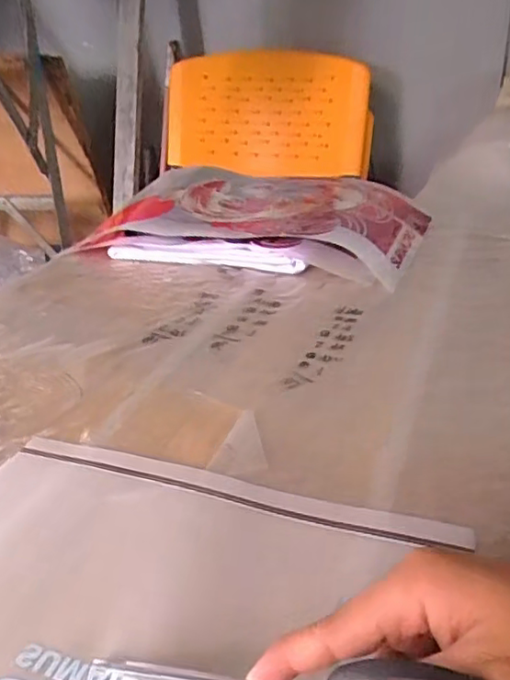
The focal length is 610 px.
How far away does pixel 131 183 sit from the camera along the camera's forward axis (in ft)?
4.589

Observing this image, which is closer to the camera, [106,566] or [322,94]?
[106,566]

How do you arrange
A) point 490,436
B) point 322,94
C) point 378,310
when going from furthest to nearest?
1. point 322,94
2. point 378,310
3. point 490,436

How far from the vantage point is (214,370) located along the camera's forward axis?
507mm

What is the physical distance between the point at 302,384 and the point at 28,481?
0.697 feet

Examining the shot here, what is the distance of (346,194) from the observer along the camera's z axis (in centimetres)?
76.7

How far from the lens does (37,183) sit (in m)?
1.672

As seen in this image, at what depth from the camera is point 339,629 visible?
23.4 centimetres

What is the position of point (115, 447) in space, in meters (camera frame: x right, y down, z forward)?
(-0.097, 0.075, 0.424)

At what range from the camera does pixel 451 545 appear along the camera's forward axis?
13.10 inches

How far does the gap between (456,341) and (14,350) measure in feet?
1.298

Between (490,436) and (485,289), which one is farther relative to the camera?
(485,289)

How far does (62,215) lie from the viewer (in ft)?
4.710

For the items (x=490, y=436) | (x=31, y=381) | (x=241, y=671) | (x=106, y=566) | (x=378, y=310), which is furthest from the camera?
(x=378, y=310)

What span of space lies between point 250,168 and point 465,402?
112.9cm

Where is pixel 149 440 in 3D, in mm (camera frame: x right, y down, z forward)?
(-74, 70, 427)

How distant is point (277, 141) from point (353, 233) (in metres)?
0.816

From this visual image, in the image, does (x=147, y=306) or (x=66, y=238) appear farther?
(x=66, y=238)

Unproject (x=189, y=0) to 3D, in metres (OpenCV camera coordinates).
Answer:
(-0.154, -0.801, 1.415)

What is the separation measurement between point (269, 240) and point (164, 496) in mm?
349

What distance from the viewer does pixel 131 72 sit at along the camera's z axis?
135.6cm

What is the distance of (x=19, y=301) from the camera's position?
0.643 meters

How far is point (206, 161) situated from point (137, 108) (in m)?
0.197
